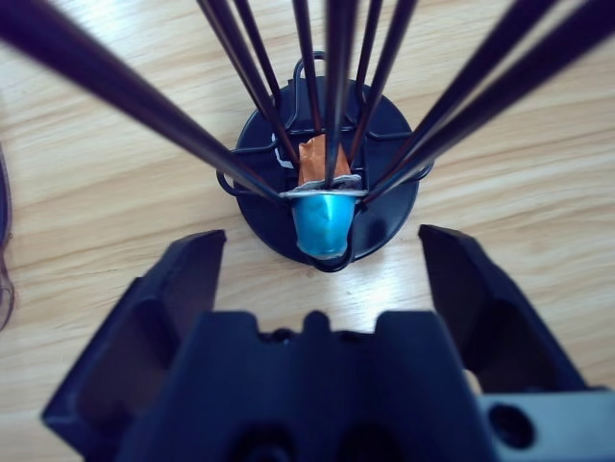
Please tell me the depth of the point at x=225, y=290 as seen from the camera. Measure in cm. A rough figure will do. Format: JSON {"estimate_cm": 18}
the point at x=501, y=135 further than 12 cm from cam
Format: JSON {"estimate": true}
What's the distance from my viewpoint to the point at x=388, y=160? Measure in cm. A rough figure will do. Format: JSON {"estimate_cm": 17}
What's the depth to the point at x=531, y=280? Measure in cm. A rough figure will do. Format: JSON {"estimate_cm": 18}
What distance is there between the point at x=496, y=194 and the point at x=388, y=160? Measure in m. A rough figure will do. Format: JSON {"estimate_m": 0.07}
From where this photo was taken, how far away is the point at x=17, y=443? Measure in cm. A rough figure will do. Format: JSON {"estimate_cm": 19}
